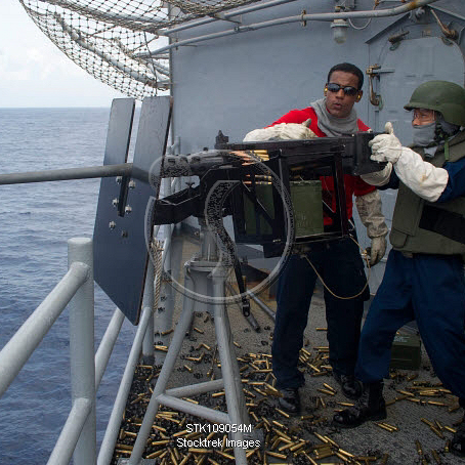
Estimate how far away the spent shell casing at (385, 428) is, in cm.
360.6
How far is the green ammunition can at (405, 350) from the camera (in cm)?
436.3
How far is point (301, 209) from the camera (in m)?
2.707
